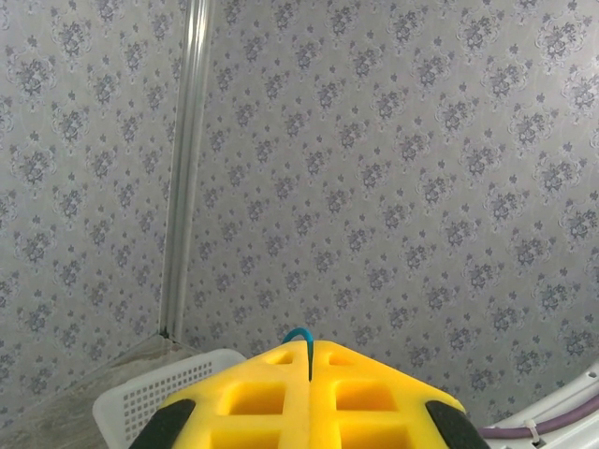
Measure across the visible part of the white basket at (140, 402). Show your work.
Physical span ≈ 21.6 cm
Edges: (100, 432), (205, 352)
Apparent span = √((205 - 100)² + (432 - 352)²) = 132 px
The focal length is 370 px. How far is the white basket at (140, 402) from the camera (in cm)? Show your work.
Distance = focal length · physical span / apparent span = 370 · 21.6 / 132 = 60.5 cm
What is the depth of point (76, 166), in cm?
60.8
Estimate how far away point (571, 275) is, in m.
0.597
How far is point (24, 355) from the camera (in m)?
0.613
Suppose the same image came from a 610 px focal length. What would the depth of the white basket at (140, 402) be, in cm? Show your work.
Distance = focal length · physical span / apparent span = 610 · 21.6 / 132 = 99.8 cm
